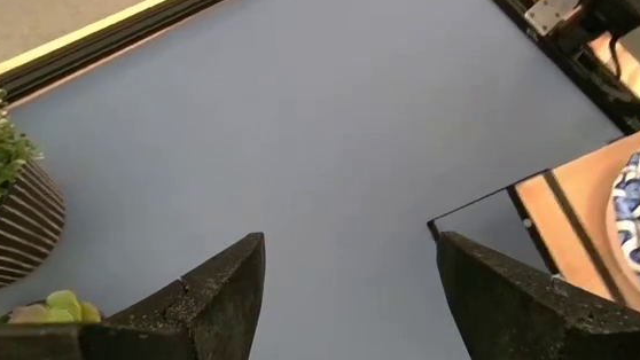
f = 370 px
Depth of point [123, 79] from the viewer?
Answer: Approximately 16.4in.
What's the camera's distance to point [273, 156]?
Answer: 17.3in.
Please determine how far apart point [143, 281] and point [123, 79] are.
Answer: Roughly 8.9in in a straight line.
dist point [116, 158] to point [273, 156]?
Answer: ~6.6in
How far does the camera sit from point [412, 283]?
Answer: It's 17.0in away.
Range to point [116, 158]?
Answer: Close to 15.2in.
